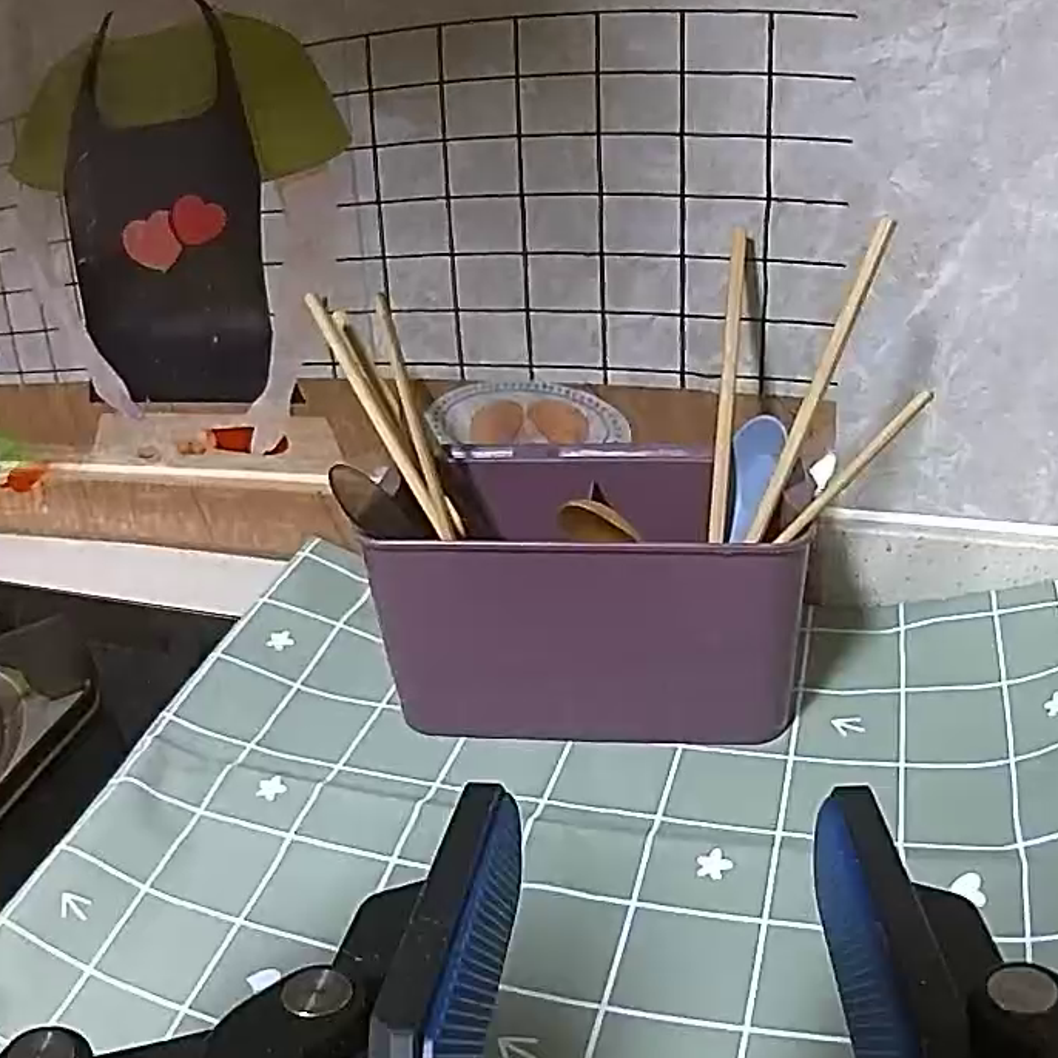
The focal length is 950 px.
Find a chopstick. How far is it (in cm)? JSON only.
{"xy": [923, 398], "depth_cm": 43.8}
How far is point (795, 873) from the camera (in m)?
0.353
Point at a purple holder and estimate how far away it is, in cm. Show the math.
Pixel: (667, 634)
Endpoints: (373, 587), (803, 597)
Span in pixels = √((803 - 373)² + (597 - 587)²) = 430 px
True span ≈ 18.0 cm
Distance = focal length · true span / span in pixels = 950 · 18.0 / 430 = 39.8 cm
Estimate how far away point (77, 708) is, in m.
0.420
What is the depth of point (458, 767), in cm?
41.1
